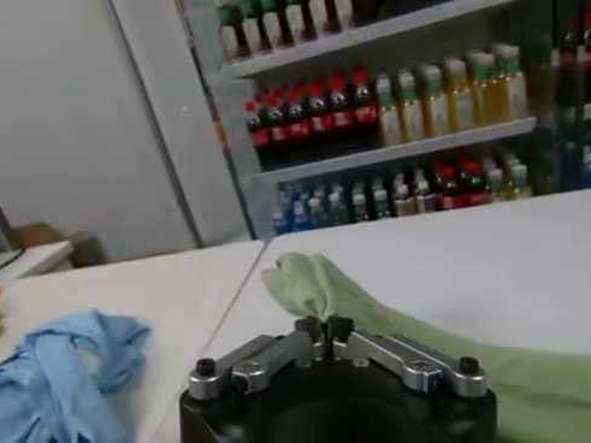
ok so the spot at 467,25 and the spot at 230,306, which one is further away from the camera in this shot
The spot at 467,25
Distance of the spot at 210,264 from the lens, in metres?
0.64 m
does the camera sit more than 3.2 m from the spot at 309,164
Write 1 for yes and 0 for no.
0
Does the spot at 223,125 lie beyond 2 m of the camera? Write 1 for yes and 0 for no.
0
